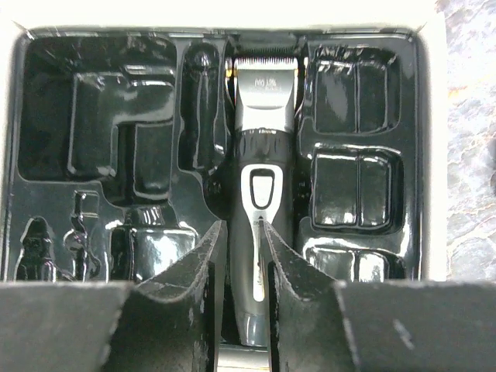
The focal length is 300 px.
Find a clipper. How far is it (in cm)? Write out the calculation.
Pixel: (266, 81)
Opposite edges: (260, 346), (265, 58)
Size in the image = sqrt((265 - 260)^2 + (346 - 58)^2) = 288 px
Real size ≈ 17.7 cm
Depth = focal length * real size / size in the image = 300 * 17.7 / 288 = 18.4 cm
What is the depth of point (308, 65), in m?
0.188
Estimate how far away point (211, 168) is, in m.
0.187
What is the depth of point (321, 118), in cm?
18.6
